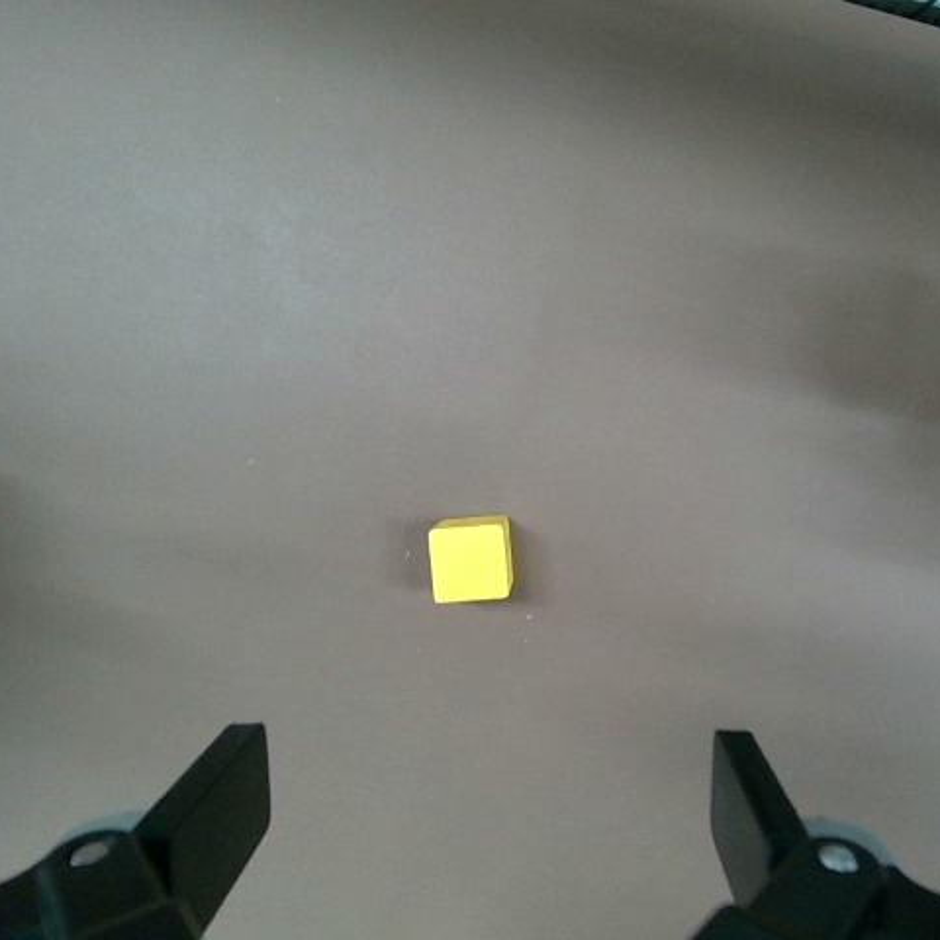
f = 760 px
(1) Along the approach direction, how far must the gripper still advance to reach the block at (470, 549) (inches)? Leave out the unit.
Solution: 13.0
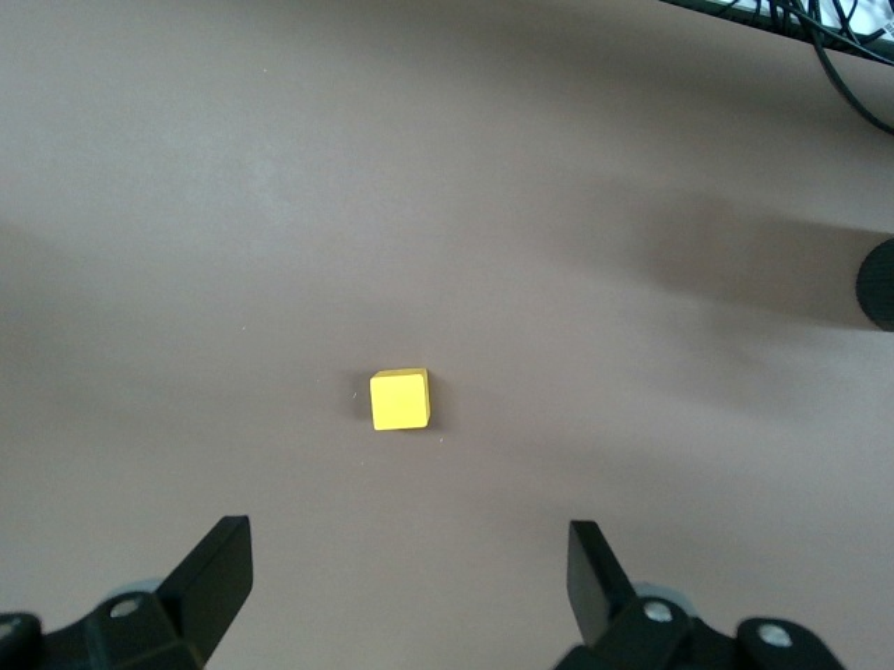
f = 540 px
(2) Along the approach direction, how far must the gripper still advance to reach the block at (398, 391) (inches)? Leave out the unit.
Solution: 13.0
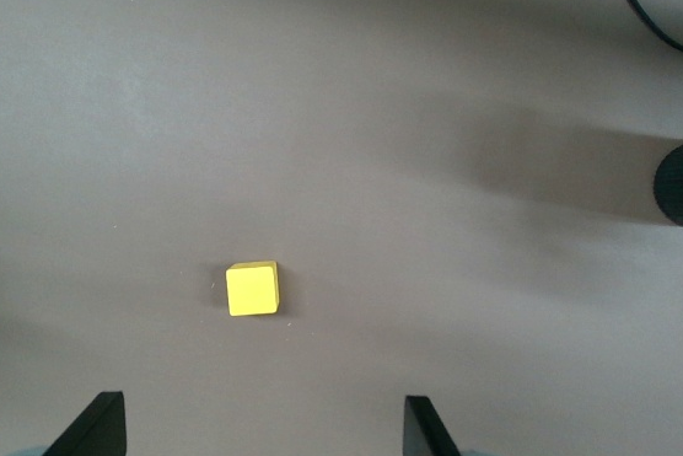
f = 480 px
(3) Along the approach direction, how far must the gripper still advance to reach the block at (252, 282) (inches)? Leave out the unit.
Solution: 13.0
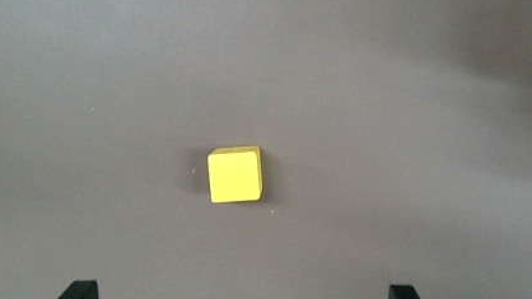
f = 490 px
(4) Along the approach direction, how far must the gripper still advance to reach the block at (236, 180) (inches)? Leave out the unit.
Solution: 12.9
